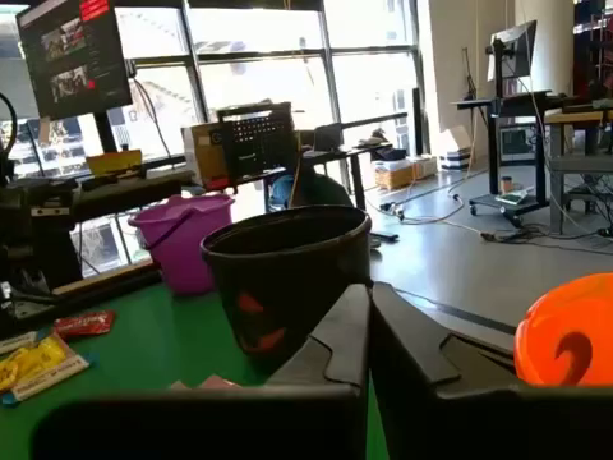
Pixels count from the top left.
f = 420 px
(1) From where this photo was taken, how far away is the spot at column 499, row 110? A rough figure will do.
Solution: 3.2 meters
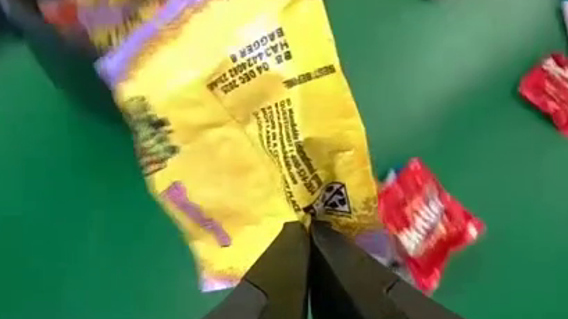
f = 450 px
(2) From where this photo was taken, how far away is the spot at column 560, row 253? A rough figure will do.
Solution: 0.4 meters
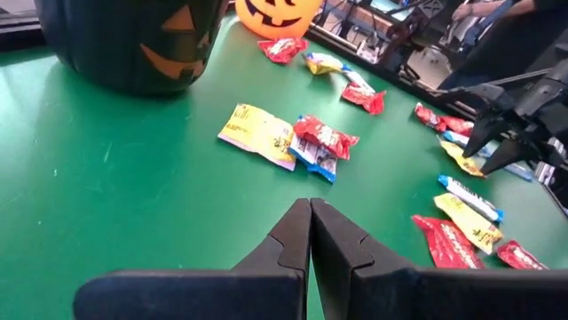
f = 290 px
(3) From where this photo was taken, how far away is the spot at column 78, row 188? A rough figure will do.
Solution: 0.2 meters
